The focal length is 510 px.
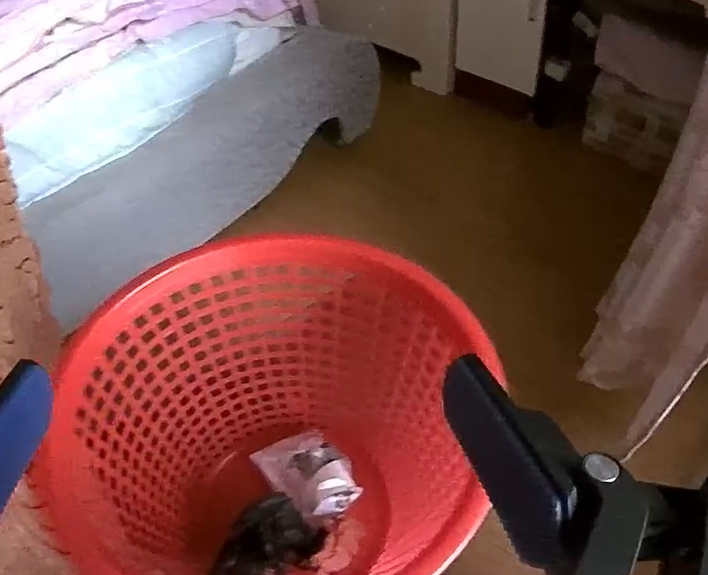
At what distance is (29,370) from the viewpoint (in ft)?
0.29

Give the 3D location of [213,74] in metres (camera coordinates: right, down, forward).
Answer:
(-0.281, -0.439, 0.954)

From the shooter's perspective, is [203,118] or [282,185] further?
[282,185]

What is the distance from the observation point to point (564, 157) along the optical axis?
1293 millimetres

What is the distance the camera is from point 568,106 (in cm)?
137.0

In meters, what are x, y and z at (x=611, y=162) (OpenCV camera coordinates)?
(0.748, -0.323, 1.282)

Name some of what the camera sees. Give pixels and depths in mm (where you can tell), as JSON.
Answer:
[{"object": "white wrapper", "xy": [309, 473], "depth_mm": 328}, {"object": "red plastic mesh basket", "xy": [171, 328]}]

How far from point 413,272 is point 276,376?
0.13 meters

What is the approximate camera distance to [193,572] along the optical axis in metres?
0.26

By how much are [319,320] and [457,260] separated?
784 mm

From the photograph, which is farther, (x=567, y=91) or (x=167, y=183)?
(x=567, y=91)

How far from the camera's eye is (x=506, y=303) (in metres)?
0.97

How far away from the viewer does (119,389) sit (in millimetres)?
249

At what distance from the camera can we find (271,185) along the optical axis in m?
1.12

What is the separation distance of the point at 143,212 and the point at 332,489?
72.7 cm

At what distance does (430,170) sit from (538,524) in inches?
48.69

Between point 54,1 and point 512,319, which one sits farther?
point 512,319

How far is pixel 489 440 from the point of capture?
9.6 centimetres
